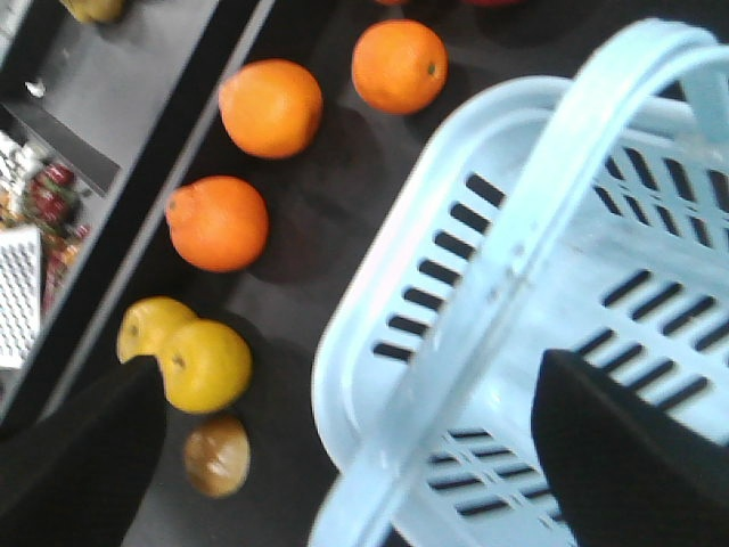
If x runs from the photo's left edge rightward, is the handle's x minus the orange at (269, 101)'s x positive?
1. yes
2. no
1

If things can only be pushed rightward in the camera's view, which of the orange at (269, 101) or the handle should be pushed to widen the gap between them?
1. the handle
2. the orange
1

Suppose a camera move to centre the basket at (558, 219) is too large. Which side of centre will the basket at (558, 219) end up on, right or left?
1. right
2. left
2

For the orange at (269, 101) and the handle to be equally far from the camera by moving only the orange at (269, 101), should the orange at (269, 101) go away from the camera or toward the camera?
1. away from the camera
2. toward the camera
2

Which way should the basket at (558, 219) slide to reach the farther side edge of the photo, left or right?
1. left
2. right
1

